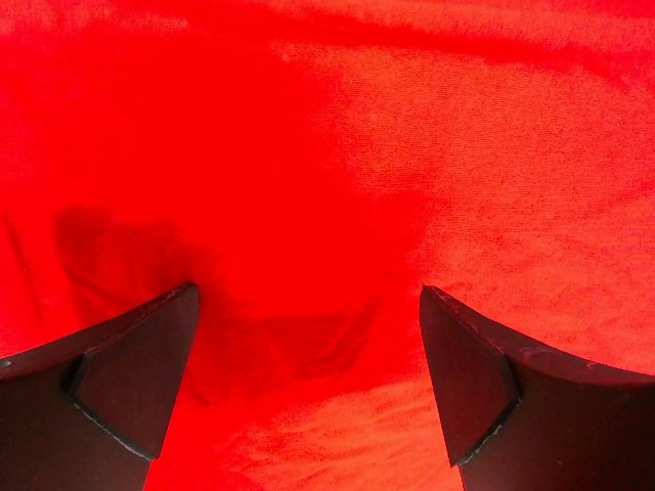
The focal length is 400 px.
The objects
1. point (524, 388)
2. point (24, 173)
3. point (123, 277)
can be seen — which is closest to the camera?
point (524, 388)

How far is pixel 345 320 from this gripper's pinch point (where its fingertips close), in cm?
2.8

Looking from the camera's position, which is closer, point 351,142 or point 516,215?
point 351,142

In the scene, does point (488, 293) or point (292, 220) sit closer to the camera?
point (292, 220)

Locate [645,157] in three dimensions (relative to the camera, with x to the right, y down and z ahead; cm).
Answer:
(13.9, -3.9, 16.9)

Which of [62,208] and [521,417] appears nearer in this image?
[521,417]

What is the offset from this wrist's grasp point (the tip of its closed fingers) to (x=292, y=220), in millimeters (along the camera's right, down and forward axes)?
(-4, -27, -6)

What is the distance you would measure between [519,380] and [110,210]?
0.123m

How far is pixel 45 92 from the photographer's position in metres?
0.111

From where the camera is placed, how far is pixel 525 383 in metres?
0.071

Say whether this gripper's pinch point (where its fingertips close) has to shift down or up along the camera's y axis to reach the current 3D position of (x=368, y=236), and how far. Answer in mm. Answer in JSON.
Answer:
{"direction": "up", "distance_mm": 22}

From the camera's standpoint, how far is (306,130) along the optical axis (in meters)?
0.131

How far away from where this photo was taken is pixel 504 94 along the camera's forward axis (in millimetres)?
142

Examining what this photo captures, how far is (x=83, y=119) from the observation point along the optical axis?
11.5cm

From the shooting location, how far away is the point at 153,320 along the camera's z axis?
0.113 metres

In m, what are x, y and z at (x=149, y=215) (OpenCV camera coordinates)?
(-0.056, -0.011, 0.131)

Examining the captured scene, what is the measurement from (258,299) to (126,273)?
1.87 inches

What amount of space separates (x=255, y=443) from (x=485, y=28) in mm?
191

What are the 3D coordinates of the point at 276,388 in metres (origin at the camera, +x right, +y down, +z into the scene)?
(-0.019, 0.061, 0.175)

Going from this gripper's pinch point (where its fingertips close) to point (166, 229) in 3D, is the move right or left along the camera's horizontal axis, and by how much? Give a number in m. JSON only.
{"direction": "left", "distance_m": 0.046}

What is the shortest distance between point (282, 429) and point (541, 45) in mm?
187

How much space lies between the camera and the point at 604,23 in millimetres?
139

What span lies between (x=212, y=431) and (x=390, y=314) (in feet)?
0.308

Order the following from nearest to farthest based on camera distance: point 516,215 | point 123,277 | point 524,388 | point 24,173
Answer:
point 524,388 < point 24,173 < point 123,277 < point 516,215

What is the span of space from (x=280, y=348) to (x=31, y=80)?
122mm

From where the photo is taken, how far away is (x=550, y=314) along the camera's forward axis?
0.197 metres

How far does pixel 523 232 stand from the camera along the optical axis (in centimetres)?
17.1
